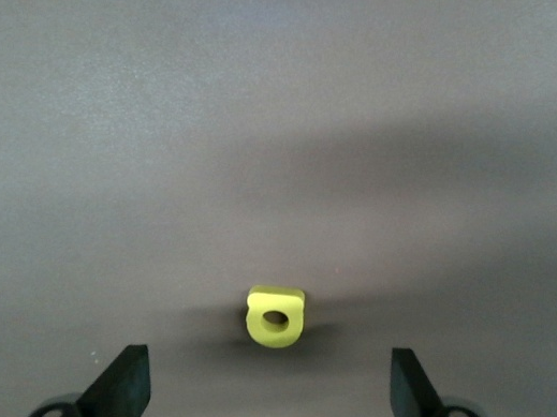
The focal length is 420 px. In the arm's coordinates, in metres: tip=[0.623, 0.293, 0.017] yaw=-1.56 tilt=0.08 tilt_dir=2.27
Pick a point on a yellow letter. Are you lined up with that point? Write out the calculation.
Yellow letter: at (275, 317)
Going straight down, the gripper lands at: (277, 339)
Gap right in the image: about -0.001 m
Gap up in the image: about 0.007 m
Image right, in the arm's axes = (cos(yaw), sin(yaw)) = (cos(-1.56), sin(-1.56)) = (0.011, -1.000)
Image up, in the arm's axes = (-sin(yaw), cos(yaw)) = (1.000, 0.011)
Move = gap right * image right + gap up * image up = -0.001 * (0.011, -1.000) + 0.007 * (1.000, 0.011) = (0.007, 0.001) m
Target = tip + move = (0.623, 0.293) + (0.007, 0.001) = (0.630, 0.294) m
Length of the move = sqrt(0.007^2 + 0.001^2) = 0.007 m
Lined up (within 0.02 m)? 0.007 < 0.02, so yes
